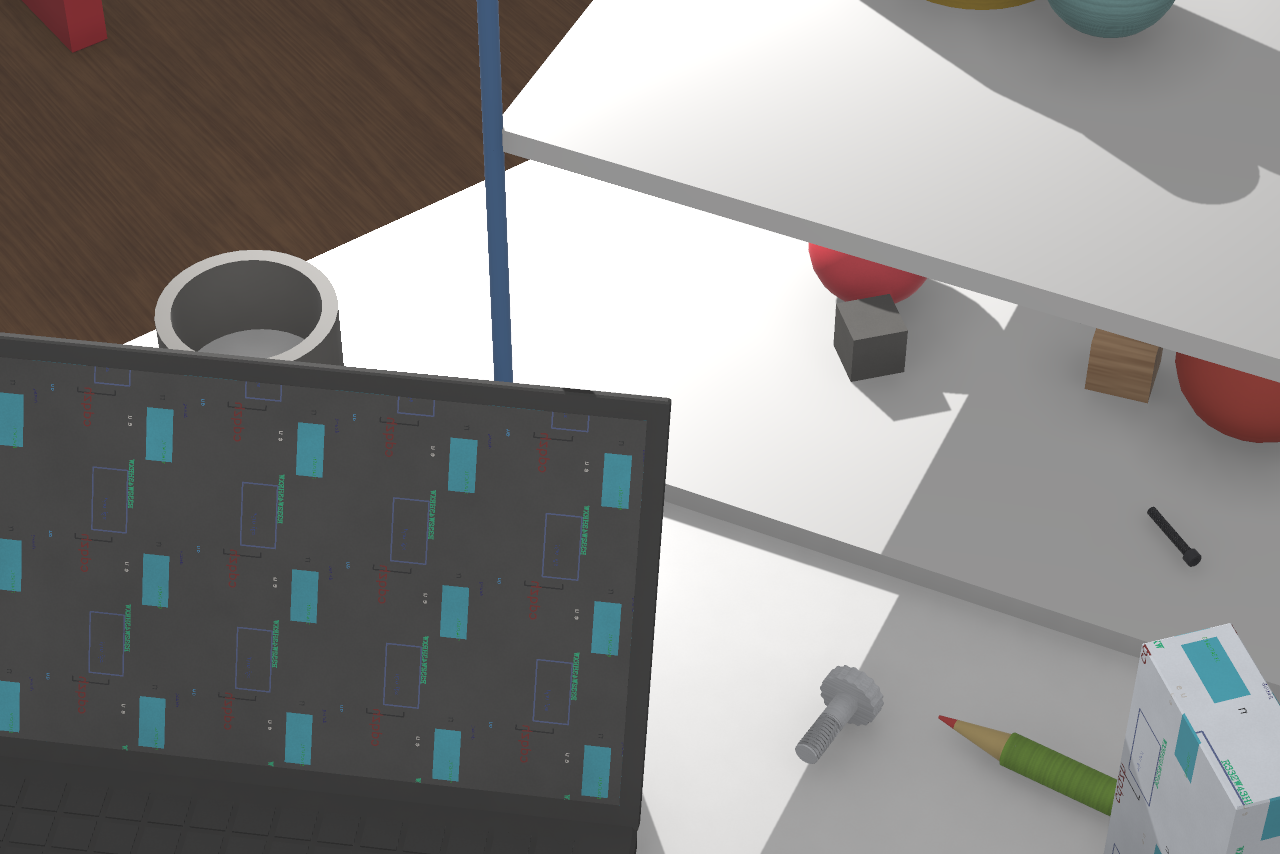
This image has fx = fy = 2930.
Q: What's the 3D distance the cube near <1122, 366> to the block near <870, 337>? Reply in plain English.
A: The cube near <1122, 366> and the block near <870, 337> are 0.4ft apart.
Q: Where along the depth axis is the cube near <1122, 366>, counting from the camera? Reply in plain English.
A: The cube near <1122, 366> appears at a camera distance of 4.8ft.
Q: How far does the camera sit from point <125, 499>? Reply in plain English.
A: In camera coordinates, point <125, 499> has a depth of 4.2ft.
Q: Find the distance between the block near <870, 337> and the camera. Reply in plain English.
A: The block near <870, 337> appears at a camera distance of 4.8ft.
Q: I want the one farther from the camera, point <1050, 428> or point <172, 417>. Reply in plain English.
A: Measured from the camera, the farther of point <1050, 428> and point <172, 417> is point <1050, 428>.
